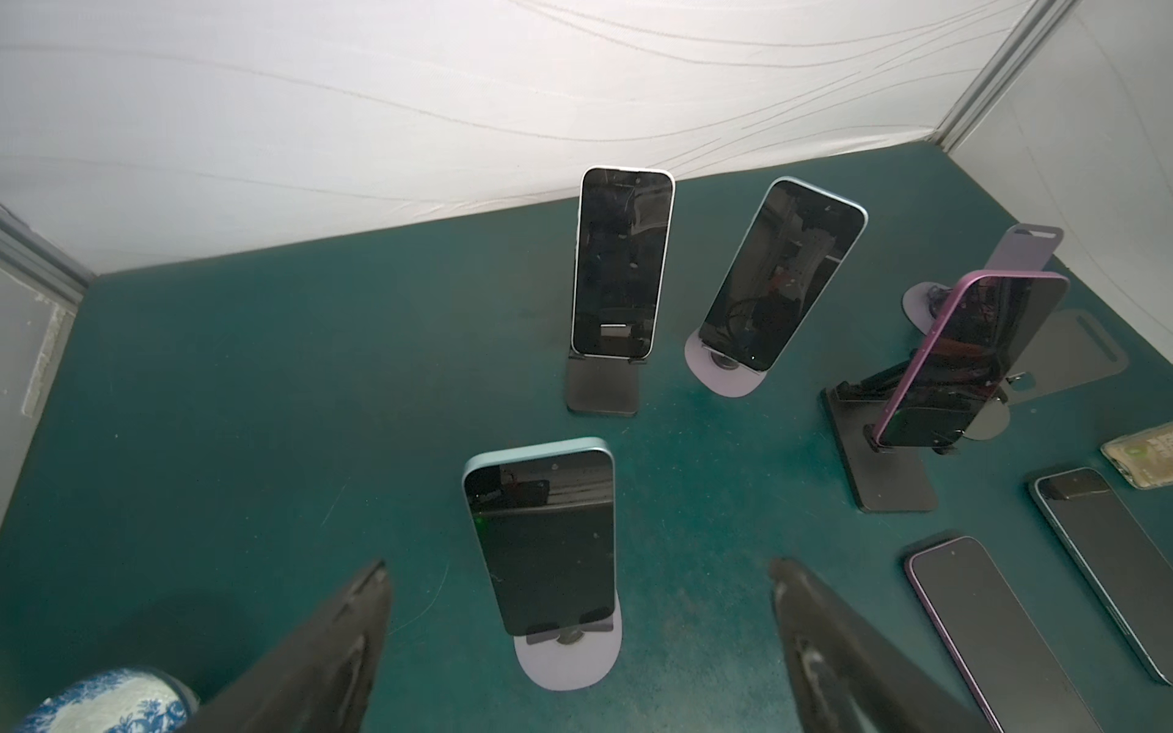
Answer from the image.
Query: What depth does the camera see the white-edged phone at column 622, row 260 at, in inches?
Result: 13in
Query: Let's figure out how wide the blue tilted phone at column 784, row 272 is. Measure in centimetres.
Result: 7cm
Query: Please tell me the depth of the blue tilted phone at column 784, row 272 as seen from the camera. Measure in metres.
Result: 0.33m
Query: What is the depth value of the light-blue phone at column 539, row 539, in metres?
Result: 0.21m
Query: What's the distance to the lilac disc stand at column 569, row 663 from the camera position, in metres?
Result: 0.30m
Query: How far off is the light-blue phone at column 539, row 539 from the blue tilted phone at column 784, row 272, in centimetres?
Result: 26cm
